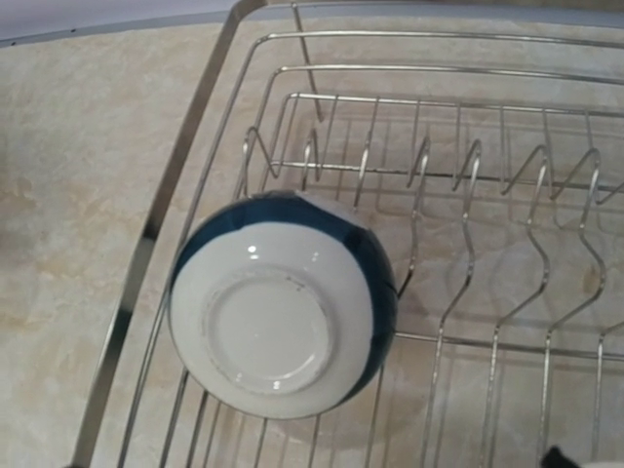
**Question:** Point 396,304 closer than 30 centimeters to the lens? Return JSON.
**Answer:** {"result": true}

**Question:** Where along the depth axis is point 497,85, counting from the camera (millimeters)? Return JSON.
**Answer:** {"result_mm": 369}

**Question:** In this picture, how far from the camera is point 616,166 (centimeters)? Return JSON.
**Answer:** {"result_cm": 32}

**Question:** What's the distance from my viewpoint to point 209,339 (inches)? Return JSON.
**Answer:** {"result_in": 8}

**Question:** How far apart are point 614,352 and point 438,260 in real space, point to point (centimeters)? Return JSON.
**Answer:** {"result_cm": 12}

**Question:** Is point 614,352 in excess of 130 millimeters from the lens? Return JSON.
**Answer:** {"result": true}

